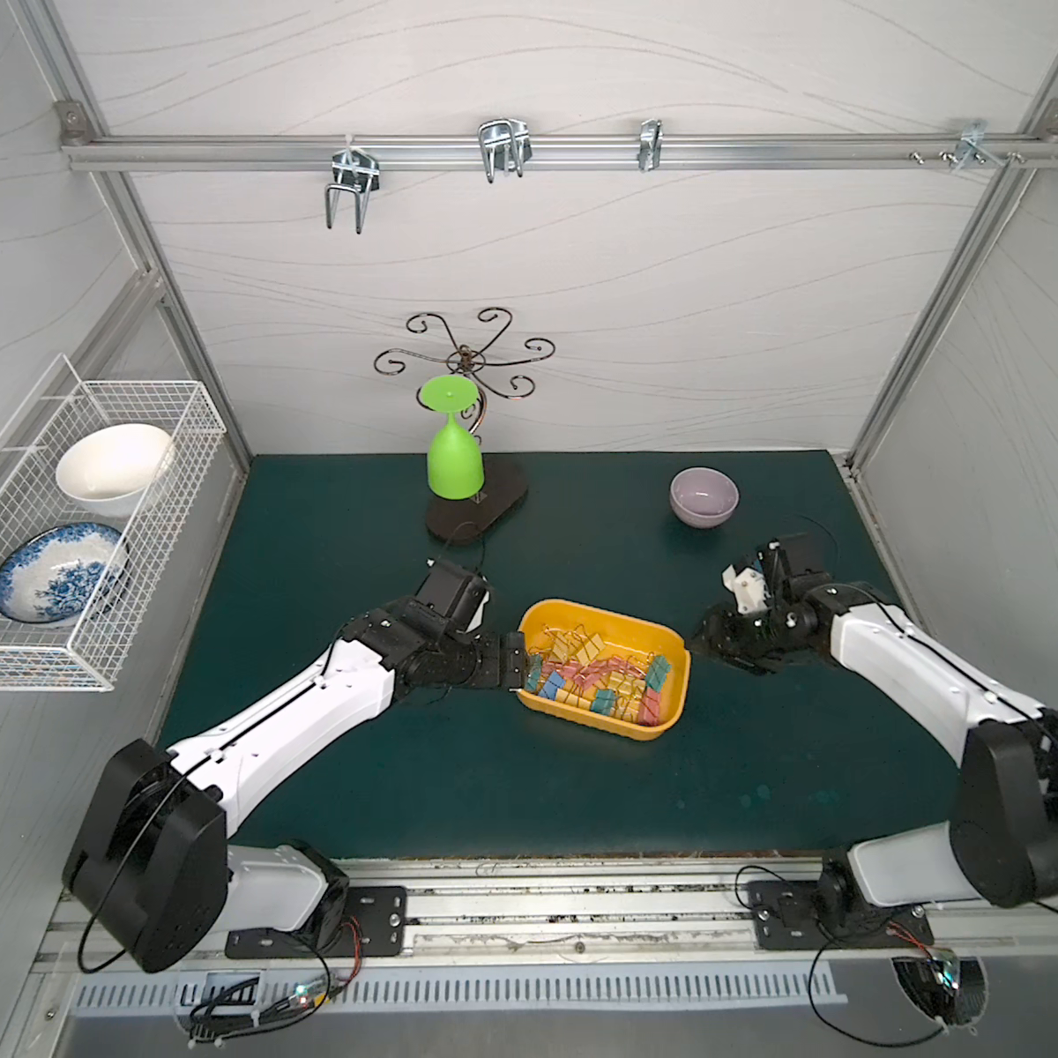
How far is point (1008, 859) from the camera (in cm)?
43.9
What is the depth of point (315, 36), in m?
0.755
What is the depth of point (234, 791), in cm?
43.5
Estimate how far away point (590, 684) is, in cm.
93.4
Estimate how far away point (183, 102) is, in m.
0.806
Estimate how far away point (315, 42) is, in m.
0.759
